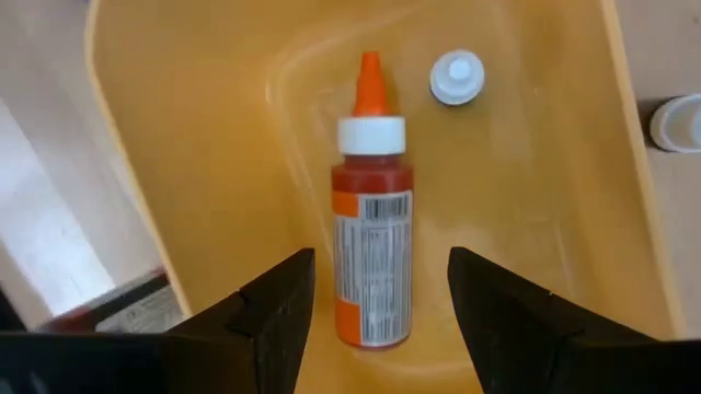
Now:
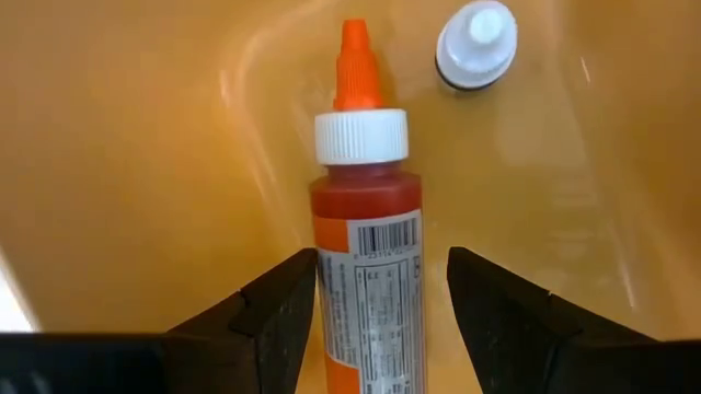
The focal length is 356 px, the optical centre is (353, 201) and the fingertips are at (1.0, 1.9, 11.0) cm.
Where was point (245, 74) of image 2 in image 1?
[284, 86]
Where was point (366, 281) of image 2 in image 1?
[369, 239]
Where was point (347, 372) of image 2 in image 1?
[351, 308]
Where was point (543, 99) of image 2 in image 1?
[505, 115]
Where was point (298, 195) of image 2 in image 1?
[321, 175]
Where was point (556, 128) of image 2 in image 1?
[515, 137]
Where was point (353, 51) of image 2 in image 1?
[368, 75]
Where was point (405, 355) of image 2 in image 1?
[395, 297]
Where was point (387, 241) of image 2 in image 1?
[386, 211]
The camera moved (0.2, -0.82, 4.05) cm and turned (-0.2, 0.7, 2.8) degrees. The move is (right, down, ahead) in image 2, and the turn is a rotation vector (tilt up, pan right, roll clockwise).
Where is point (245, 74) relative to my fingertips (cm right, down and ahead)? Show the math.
Same point in image 1: (284, 86)
Lens distortion: small
Corrected for the turn = (284, 86) rotated by (0.2, -0.7, -2.8) degrees = (274, 88)
Parallax in x = 274 − 245 = 29 px
Pixels from centre = 274 − 353 = -79 px
Depth = (focal length × move right − pixels from centre × move ahead) ÷ parallax = (356 × 0.2 − (-79) × 4.05) ÷ 29 = (71.2 − (-319.95)) ÷ 29 = 391.15 ÷ 29 = 13.5 cm
Right of the camera = (x − centre x) × depth ÷ focal length = (245 − 353) × 13.5 ÷ 356 = -4.1 cm
Down from the camera = (y − centre y) × depth ÷ focal length = (74 − 201) × 13.5 ÷ 356 = -4.8 cm
Offset = (right, down, depth) − fingertips = (-4.1, -4.8, 13.5) − (1.0, 1.9, 11.0) = (-5.1, -6.7, 2.5) cm
Is that point where the fingertips would close? no
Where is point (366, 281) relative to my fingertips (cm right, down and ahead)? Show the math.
Same point in image 1: (369, 239)
Lens distortion: small
Corrected for the turn = (369, 239) rotated by (0.2, -0.7, -2.8) degrees = (366, 237)
Parallax in y = 237 − 281 = -44 px
Pixels from centre = 237 − 201 = 36 px
Depth = (focal length × move down − pixels from centre × move ahead) ÷ parallax = (356 × (-0.82) − 36 × 4.05) ÷ (-44) = (-291.92 − 145.8) ÷ (-44) = -437.72 ÷ (-44) = 9.9 cm
Right of the camera = (x − centre x) × depth ÷ focal length = (366 − 353) × 9.9 ÷ 356 = 0.4 cm
Down from the camera = (y − centre y) × depth ÷ focal length = (281 − 201) × 9.9 ÷ 356 = 2.2 cm
Offset = (right, down, depth) − fingertips = (0.4, 2.2, 9.9) − (1.0, 1.9, 11.0) = (-0.6, 0.3, -1.1) cm
Is that point where the fingertips would close? yes
